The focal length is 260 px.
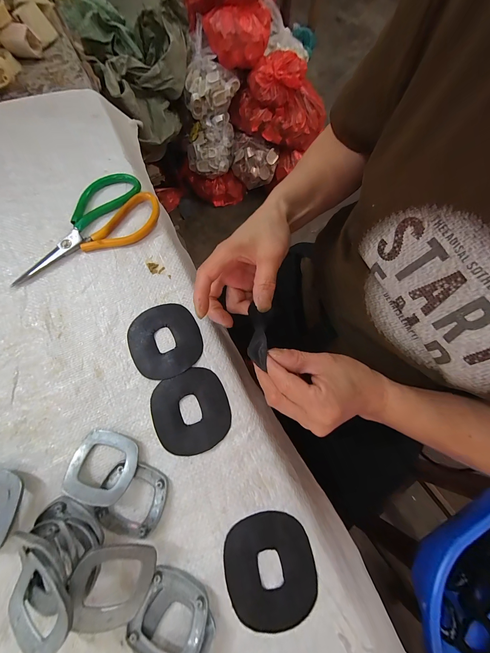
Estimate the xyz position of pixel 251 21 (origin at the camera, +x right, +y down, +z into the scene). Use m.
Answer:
(0.018, -0.991, 0.808)

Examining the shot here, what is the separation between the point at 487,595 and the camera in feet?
1.494

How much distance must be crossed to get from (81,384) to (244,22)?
1.174m

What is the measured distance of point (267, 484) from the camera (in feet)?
0.834

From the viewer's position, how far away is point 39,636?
0.194 m

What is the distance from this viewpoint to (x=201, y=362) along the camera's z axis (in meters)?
0.283

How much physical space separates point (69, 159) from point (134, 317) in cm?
25.2

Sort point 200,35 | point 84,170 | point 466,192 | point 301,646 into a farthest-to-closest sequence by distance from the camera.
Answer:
1. point 200,35
2. point 84,170
3. point 301,646
4. point 466,192

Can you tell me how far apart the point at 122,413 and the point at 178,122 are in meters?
1.108

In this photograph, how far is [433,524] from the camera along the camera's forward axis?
799 millimetres

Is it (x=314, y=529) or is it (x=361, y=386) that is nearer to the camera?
(x=361, y=386)

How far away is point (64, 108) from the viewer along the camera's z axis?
357 mm

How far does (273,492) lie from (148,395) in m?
0.154

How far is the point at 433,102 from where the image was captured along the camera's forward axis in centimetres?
18.3

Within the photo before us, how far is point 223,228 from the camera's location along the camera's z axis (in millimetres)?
1171

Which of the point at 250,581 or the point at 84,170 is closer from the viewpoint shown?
the point at 250,581

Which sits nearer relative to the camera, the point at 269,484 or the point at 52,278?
the point at 269,484

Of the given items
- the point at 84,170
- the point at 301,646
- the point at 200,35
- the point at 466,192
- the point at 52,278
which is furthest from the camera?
the point at 200,35

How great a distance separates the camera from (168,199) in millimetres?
1104

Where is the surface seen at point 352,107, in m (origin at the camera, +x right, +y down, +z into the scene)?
(0.109, -0.226, 0.265)

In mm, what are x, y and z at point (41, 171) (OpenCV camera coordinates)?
(-280, -212, 335)

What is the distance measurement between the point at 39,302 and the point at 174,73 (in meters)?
0.958

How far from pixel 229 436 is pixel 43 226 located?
1.124 ft
